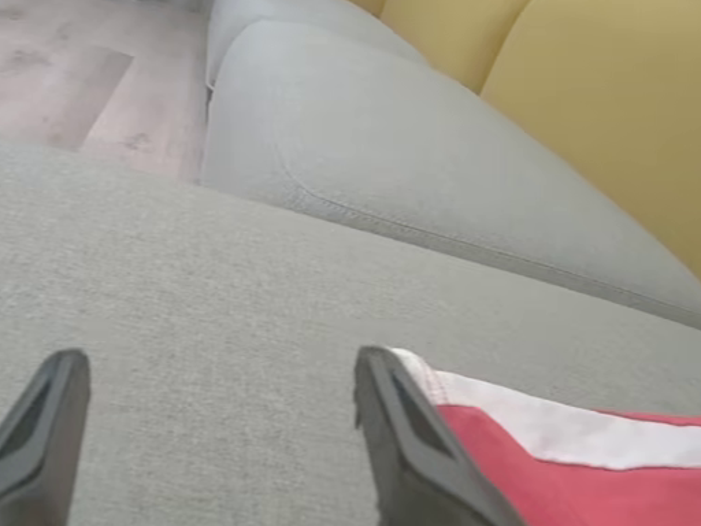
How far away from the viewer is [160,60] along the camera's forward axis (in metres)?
2.328

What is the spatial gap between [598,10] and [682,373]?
111.9cm

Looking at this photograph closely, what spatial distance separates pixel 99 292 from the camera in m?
0.280

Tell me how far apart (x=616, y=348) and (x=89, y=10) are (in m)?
2.809

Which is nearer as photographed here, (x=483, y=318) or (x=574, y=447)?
(x=574, y=447)

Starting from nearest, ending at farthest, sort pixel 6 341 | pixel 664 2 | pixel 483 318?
pixel 6 341
pixel 483 318
pixel 664 2

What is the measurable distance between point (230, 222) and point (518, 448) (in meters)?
0.208

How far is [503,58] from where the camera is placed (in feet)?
5.600

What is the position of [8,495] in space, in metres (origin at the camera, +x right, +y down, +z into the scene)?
(-0.038, 0.026, 0.068)

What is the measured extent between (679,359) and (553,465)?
22.3cm

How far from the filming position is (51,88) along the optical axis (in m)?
1.687

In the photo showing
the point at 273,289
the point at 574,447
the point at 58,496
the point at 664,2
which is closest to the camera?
the point at 58,496

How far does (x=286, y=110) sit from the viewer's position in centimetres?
87.3

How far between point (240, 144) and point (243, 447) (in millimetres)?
687

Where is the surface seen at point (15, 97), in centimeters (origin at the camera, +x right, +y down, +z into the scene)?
(-79.8, -40.3, 152.0)

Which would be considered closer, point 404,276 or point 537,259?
point 404,276

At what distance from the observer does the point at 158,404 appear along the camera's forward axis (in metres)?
0.234

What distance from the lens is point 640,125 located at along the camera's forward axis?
1.155 metres

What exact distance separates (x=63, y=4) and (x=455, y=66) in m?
1.695

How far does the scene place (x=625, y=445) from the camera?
315 millimetres

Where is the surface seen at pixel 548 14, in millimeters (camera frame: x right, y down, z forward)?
(410, -526, 1565)

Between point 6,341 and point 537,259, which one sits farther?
point 537,259

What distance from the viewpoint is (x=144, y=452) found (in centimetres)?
21.4
